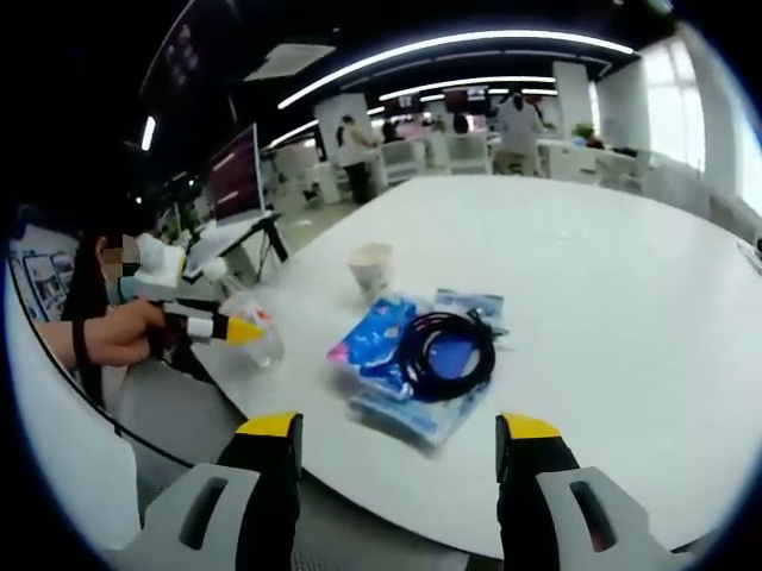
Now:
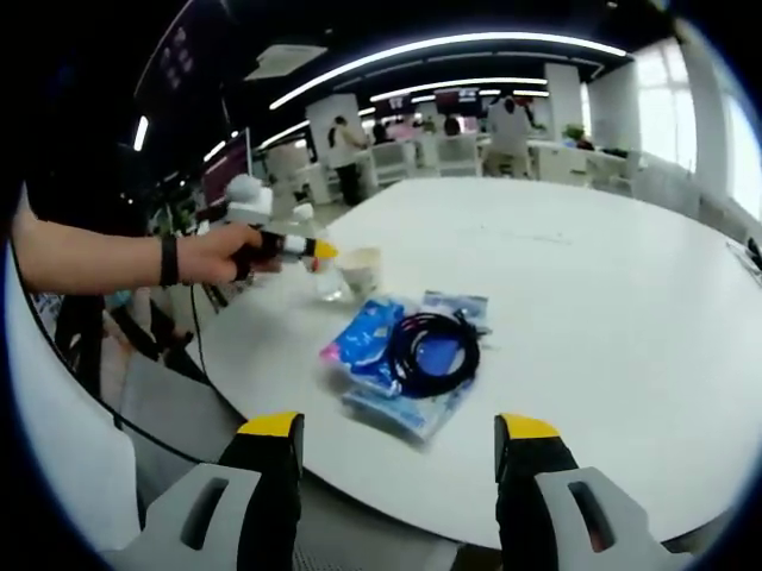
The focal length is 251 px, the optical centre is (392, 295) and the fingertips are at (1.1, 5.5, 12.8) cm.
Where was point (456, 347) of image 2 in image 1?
[470, 349]
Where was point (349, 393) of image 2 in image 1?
[357, 396]
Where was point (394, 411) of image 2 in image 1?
[405, 415]
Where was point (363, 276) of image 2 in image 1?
[372, 273]
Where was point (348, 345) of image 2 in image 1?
[356, 345]
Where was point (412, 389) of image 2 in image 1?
[424, 393]
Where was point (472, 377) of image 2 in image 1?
[487, 380]
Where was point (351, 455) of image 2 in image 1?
[358, 461]
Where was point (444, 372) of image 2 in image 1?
[458, 375]
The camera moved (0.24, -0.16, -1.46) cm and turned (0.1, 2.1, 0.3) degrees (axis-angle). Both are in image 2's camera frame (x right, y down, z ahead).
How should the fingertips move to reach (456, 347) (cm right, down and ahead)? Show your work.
Match in image 1: (470, 349)
Lens distortion: small
Corrected for the turn = (470, 349) rotated by (-0.1, -2.1, -0.3) degrees = (460, 349)
Shift in x = 460 - 456 = 4 px, too small to triangulate
Depth ≈ 30.5 cm
Right of the camera ≈ 8.0 cm
Down from the camera ≈ 6.6 cm
Offset = (right, down, depth) - fingertips = (8.0, 6.6, 30.5) - (1.1, 5.5, 12.8) = (6.9, 1.1, 17.7) cm
Would the fingertips close on that exact spot? no
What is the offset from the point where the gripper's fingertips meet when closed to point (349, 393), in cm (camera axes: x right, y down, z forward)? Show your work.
Match in image 1: (357, 396)
Lens distortion: small
Corrected for the turn = (357, 396) rotated by (-0.1, -2.1, -0.3) degrees = (348, 397)
Shift in y = 397 - 393 = 4 px, too small to triangulate
Depth ≈ 26.2 cm
Right of the camera ≈ -4.8 cm
Down from the camera ≈ 10.8 cm
Offset = (right, down, depth) - fingertips = (-4.8, 10.8, 26.2) - (1.1, 5.5, 12.8) = (-5.9, 5.3, 13.4) cm
Would the fingertips close on that exact spot? no
